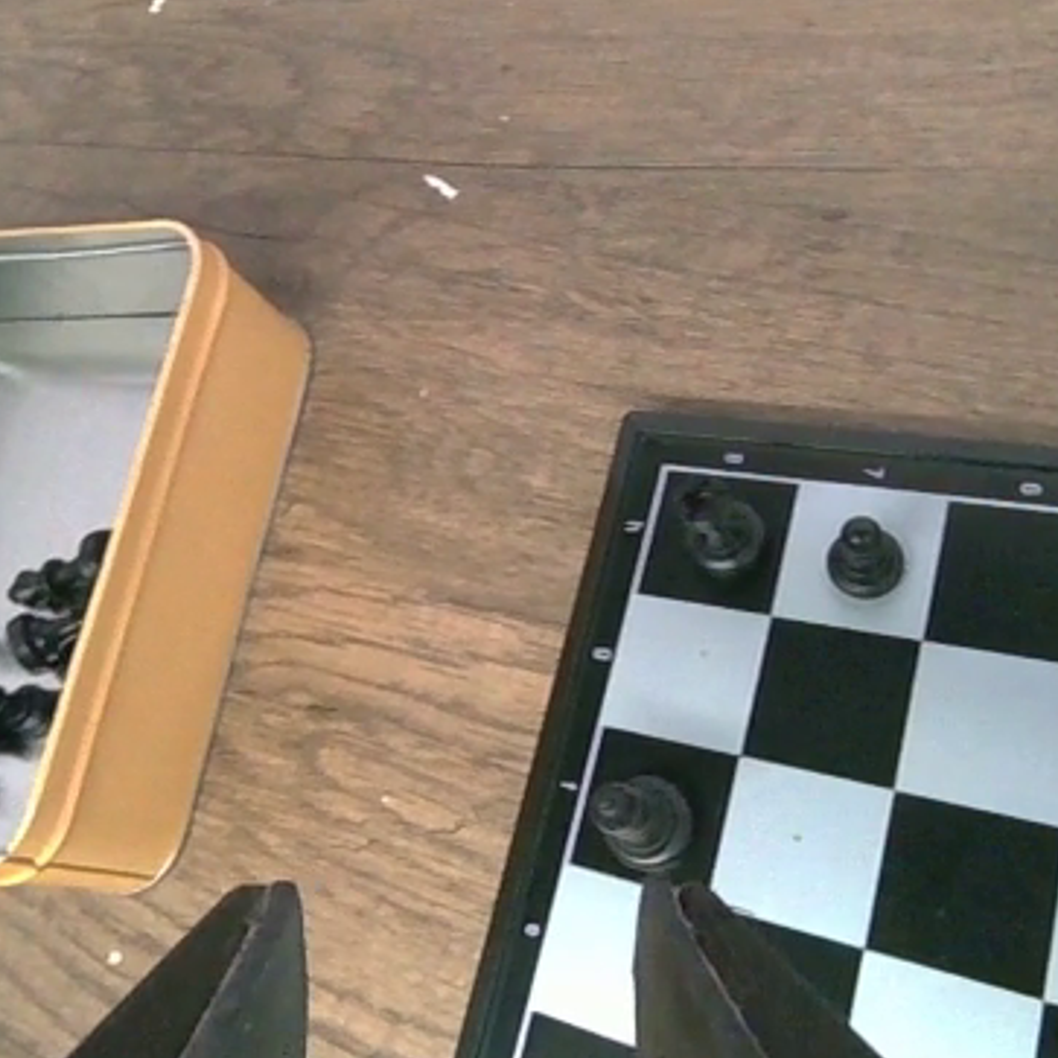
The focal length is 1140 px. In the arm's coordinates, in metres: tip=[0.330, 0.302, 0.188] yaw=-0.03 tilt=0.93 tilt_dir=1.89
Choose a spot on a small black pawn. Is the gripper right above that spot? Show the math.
Small black pawn: pixel (867, 555)
Where the gripper would land: (806, 1008)
Error right in the picture: about 0.026 m
Error up in the picture: about 0.086 m
Picture right, in the arm's axes = (cos(yaw), sin(yaw)) = (cos(-0.03), sin(-0.03)) = (1.000, -0.030)
Picture up, in the arm's axes = (-sin(yaw), cos(yaw)) = (0.030, 1.000)
Move = error right * picture right + error up * picture up = 0.026 * (1.000, -0.030) + 0.086 * (0.030, 1.000) = (0.029, 0.085) m
Target = tip + move = (0.330, 0.302) + (0.029, 0.085) = (0.359, 0.387) m
Length of the move = sqrt(0.029^2 + 0.085^2) = 0.090 m
Lined up (within 0.02 m)? 0.090 >= 0.02, so no
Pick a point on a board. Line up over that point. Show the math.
Board: pixel (1047, 802)
Where the gripper would land: (806, 1008)
Error right in the picture: about 0.051 m
Error up in the picture: about 0.036 m
Picture right, in the arm's axes = (cos(yaw), sin(yaw)) = (cos(-0.03), sin(-0.03)) = (1.000, -0.030)
Picture up, in the arm's axes = (-sin(yaw), cos(yaw)) = (0.030, 1.000)
Move = error right * picture right + error up * picture up = 0.051 * (1.000, -0.030) + 0.036 * (0.030, 1.000) = (0.052, 0.034) m
Target = tip + move = (0.330, 0.302) + (0.052, 0.034) = (0.382, 0.336) m
Length of the move = sqrt(0.052^2 + 0.034^2) = 0.062 m
Already lined up (within 0.02 m)? 0.062 >= 0.02, so no
